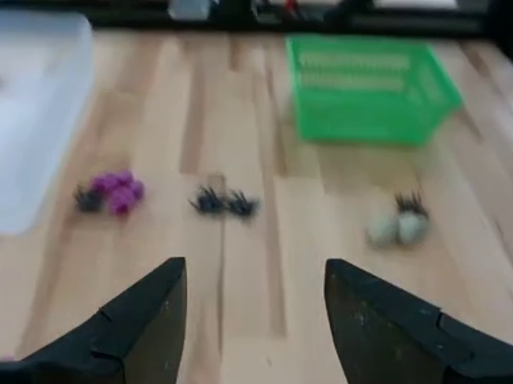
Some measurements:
- To center the gripper on the black spider @ (411, 204), go left or right?
a. right
b. left
- a
- Along the approach vector, what's the offset from the TCP to the black spider @ (411, 204)?
a. 0.237 metres
b. 0.499 metres
c. 2.215 metres
d. 1.051 metres
- a
